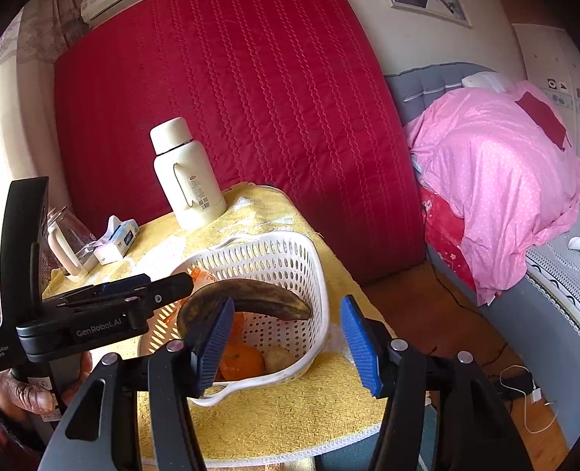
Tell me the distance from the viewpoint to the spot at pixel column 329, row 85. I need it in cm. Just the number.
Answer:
89.4
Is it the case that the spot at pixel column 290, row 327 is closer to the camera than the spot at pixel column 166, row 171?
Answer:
Yes
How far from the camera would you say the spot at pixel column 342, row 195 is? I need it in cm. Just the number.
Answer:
101.6
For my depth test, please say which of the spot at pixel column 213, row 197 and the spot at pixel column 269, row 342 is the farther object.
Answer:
spot at pixel column 213, row 197
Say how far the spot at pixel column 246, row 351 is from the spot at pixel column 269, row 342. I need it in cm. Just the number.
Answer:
4.3
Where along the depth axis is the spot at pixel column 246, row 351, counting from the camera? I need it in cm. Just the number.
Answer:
17.7
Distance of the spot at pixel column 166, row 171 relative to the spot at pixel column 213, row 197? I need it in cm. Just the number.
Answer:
12.1
